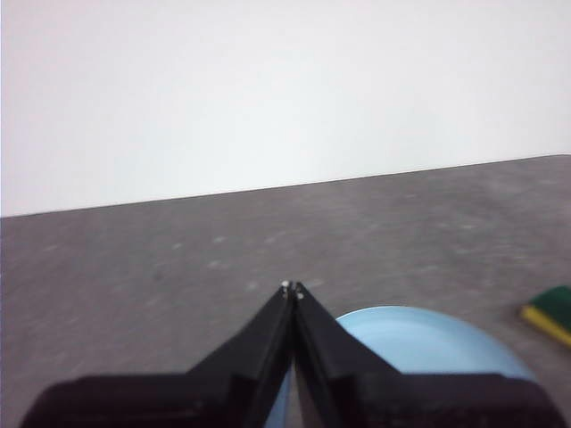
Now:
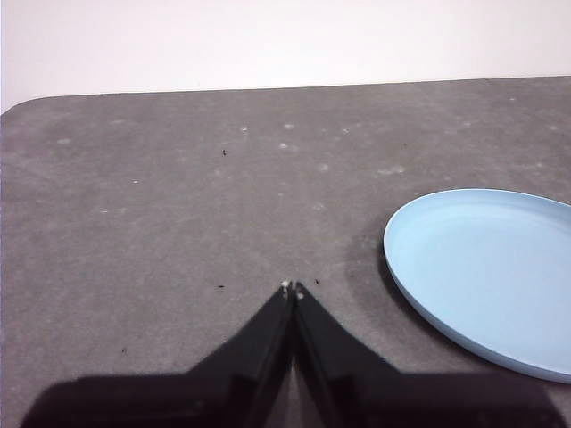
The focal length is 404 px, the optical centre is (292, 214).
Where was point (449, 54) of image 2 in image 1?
[355, 157]
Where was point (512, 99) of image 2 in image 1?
[410, 196]
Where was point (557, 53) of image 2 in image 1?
[443, 150]
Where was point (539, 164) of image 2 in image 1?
[433, 266]
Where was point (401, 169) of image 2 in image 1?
[320, 282]
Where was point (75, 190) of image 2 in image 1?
[11, 338]
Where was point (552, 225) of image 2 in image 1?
[440, 333]
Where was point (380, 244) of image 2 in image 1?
hidden
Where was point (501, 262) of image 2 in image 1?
hidden
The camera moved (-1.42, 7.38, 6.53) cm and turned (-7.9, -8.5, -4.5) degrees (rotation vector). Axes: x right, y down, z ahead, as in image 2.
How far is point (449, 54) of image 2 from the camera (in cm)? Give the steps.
Match in image 1: (355, 157)
Lens distortion: small
Corrected for the turn = (355, 157) rotated by (7.9, 8.5, 4.5) degrees = (428, 103)
Disparity in y = 103 − 54 = 49 px
Pixels from centre = 103 − 214 = -111 px
Depth = (focal length × move down − pixels from centre × move ahead) ÷ disparity = (404 × 7.38 − (-111) × 6.53) ÷ 49 = (2981.52 − (-724.83)) ÷ 49 = 3706.35 ÷ 49 = 75.6 cm
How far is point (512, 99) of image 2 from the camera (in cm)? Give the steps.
Match in image 1: (410, 196)
Lens distortion: small
Corrected for the turn = (410, 196) rotated by (7.9, 8.5, 4.5) degrees = (484, 149)
Disparity in y = 149 − 99 = 50 px
Pixels from centre = 149 − 214 = -65 px
Depth = (focal length × move down − pixels from centre × move ahead) ÷ disparity = (404 × 7.38 − (-65) × 6.53) ÷ 50 = (2981.52 − (-424.45)) ÷ 50 = 3405.97 ÷ 50 = 68.1 cm
